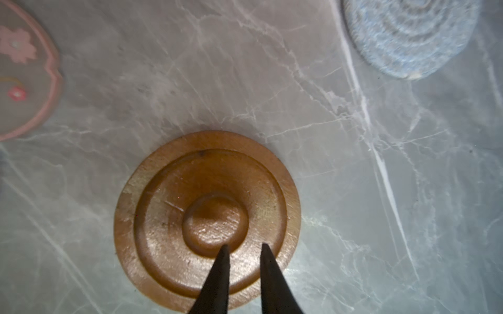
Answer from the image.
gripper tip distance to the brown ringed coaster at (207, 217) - 1.2 in
